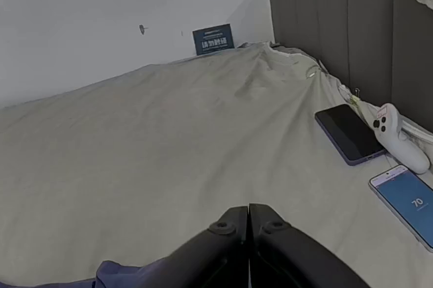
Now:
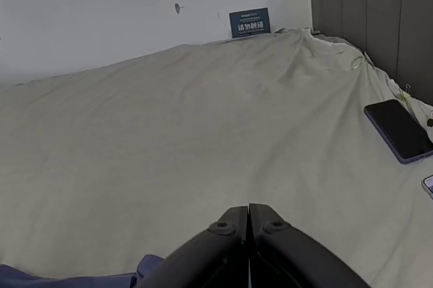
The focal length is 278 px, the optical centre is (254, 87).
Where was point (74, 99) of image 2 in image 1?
[45, 122]
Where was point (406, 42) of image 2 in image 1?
[354, 48]
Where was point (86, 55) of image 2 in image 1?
[57, 79]
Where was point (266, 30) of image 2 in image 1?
[229, 45]
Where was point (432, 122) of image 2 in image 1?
[378, 123]
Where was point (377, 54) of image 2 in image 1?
[331, 62]
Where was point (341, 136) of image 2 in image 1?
[290, 143]
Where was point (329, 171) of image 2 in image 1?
[276, 176]
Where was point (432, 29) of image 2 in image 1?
[376, 32]
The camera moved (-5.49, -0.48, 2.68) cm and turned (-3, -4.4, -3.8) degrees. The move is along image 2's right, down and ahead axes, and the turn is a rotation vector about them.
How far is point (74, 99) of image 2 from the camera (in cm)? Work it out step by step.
Same point in image 1: (45, 122)
Lens distortion: too large to triangulate
Depth by eye ~ 77.1 cm
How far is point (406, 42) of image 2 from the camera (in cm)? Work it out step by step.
Same point in image 1: (354, 48)
Lens distortion: too large to triangulate
Depth by eye ~ 55.2 cm
